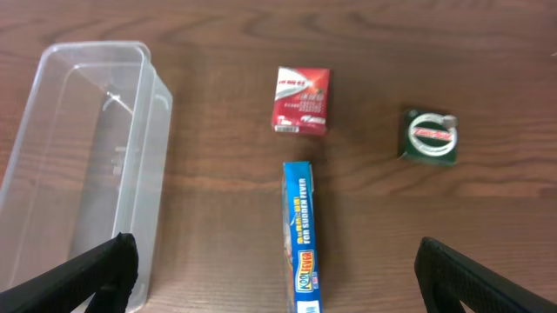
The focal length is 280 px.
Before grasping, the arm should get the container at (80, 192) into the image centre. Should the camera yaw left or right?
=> Left
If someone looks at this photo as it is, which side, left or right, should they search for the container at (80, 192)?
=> Left
